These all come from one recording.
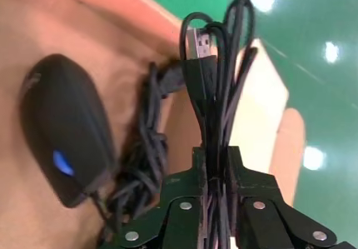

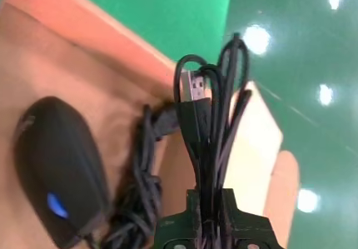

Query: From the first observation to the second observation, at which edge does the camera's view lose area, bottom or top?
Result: bottom
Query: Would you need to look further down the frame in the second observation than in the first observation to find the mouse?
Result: yes
